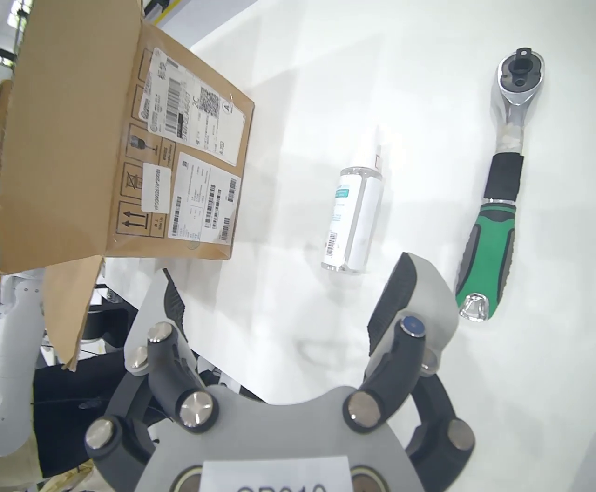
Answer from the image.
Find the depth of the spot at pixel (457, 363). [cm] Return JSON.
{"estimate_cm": 18.0}
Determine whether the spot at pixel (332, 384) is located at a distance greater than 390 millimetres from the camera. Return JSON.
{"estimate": false}
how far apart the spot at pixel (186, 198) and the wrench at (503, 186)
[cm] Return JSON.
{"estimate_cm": 31.0}
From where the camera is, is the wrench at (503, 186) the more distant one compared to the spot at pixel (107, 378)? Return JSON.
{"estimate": false}
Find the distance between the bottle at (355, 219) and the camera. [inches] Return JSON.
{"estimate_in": 7.9}
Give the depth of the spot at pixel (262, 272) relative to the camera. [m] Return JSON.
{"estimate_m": 0.310}
